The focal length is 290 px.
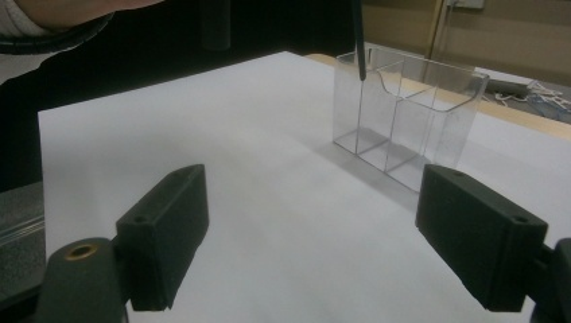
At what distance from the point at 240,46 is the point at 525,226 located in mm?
1111

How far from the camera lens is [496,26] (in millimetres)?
1411

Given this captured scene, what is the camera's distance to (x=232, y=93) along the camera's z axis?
492 millimetres

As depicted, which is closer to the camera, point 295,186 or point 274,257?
point 274,257

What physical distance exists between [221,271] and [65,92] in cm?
101.5

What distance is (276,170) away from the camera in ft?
1.041

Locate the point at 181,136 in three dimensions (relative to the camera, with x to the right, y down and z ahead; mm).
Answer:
(-136, -33, 384)

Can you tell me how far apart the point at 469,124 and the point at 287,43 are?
1.013 meters

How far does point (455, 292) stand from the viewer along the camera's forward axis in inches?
7.75

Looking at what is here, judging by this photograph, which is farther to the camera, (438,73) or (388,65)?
(388,65)

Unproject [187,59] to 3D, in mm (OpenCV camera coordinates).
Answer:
(-333, -348, 1000)

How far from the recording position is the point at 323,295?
0.200 m

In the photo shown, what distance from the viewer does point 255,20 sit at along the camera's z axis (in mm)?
1046

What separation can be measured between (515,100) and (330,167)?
1972 mm

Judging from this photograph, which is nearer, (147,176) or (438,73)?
(438,73)

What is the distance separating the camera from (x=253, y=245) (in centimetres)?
23.7

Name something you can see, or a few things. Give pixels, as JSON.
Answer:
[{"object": "brush handle", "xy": [360, 41]}]

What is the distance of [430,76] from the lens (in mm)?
282
